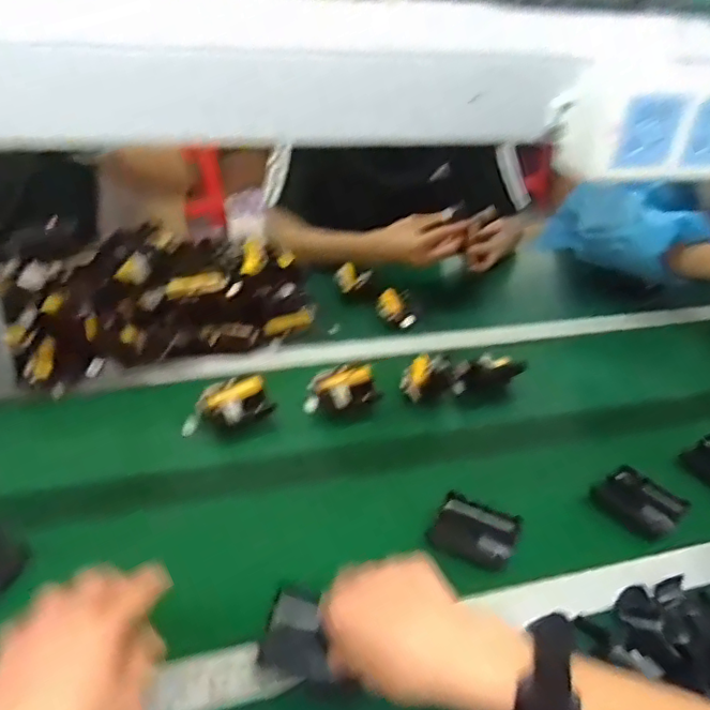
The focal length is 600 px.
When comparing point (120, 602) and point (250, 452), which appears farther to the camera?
point (250, 452)

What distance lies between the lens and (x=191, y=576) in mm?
632

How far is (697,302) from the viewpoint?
3.528ft

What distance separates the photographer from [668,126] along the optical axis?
0.30 m

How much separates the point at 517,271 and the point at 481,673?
3.276 ft

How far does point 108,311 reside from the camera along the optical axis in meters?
0.79

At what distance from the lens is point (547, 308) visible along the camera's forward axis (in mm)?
1270

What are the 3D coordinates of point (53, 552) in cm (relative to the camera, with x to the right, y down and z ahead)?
(-29.6, 19.2, 57.4)

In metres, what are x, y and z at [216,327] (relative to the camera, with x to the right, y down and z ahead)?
(-0.191, -0.038, 0.817)

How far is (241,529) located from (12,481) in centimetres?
40.1

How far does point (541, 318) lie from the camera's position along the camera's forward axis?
128.3 centimetres

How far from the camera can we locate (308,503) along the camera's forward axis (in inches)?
27.15

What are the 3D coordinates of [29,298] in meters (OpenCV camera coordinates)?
(-0.412, -0.072, 0.745)

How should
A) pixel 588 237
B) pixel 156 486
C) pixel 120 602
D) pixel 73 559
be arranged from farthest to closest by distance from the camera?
1. pixel 588 237
2. pixel 156 486
3. pixel 73 559
4. pixel 120 602

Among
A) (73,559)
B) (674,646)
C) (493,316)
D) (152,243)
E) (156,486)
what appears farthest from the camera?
(493,316)

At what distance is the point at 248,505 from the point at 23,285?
1.325 feet

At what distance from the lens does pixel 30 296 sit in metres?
0.75

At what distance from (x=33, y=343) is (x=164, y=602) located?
365 mm

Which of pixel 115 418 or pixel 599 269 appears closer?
pixel 115 418

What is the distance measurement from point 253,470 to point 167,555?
0.428 ft

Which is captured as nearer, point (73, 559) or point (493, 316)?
point (73, 559)

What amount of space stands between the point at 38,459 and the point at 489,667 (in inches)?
29.30

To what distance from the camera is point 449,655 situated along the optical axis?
1.208 feet
